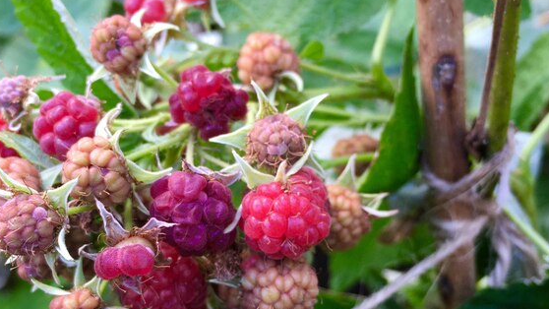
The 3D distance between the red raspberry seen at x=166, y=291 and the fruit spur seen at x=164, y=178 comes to 0.024 meters.
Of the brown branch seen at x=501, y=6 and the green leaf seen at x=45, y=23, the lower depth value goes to the brown branch.
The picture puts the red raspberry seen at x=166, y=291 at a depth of 0.212 meters.
